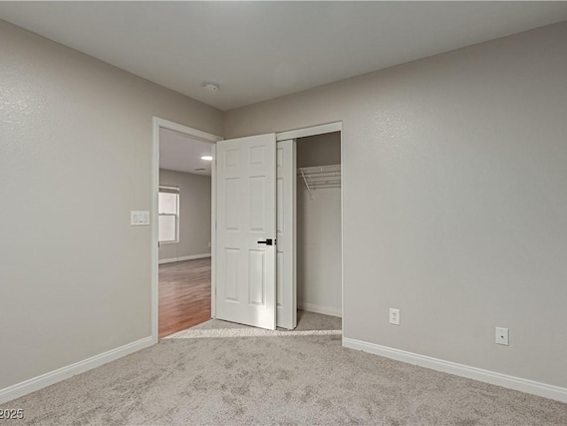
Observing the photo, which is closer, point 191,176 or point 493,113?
point 493,113

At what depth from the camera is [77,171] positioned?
2353mm

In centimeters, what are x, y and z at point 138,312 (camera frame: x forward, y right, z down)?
(276, -128, 88)

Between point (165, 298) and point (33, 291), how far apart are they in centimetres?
251

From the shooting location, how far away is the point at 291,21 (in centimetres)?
201

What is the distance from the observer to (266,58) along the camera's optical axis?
8.13 ft

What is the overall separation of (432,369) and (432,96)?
2.10 metres

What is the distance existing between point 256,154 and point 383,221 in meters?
1.49

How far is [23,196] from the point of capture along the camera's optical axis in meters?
2.07

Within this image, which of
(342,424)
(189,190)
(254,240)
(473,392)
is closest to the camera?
(342,424)

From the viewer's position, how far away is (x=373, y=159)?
2685mm

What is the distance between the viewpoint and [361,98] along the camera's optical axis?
108 inches

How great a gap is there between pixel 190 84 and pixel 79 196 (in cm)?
140

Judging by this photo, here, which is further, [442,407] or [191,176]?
[191,176]

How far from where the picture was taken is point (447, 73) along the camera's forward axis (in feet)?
7.78

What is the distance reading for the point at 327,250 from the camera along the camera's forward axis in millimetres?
3795

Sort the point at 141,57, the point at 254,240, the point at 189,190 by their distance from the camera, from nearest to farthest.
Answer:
the point at 141,57 → the point at 254,240 → the point at 189,190

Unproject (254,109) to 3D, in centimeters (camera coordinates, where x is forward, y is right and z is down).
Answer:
(345, -32, -114)

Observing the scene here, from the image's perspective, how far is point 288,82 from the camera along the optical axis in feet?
9.53

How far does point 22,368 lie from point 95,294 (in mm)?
596

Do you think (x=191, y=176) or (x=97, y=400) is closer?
(x=97, y=400)

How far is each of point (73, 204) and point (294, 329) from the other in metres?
2.28

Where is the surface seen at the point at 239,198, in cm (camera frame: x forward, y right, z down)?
(342, -48, -16)
